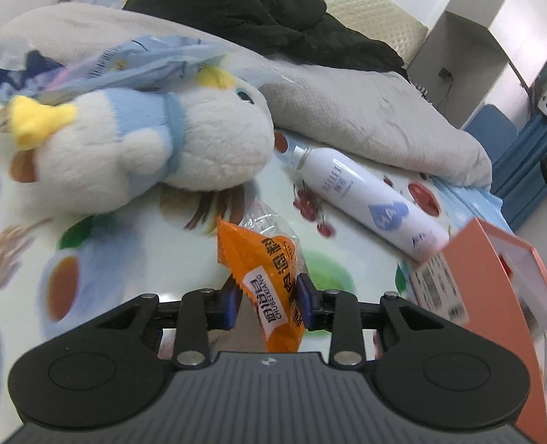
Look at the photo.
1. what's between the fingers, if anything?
An orange and white crinkly packet
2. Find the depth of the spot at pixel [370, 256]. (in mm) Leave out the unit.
294
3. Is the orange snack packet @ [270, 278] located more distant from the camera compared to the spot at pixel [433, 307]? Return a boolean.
False
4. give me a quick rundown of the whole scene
A black two-finger gripper is over a light patterned fabric surface that looks like bedding. Behind it are a plush toy, a white cylindrical container and some rumpled grey and black cloth. An orange box sits at the right edge, and parts of the view are motion-blurred.
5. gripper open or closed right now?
Partly open
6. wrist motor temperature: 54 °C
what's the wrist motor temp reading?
54 °C
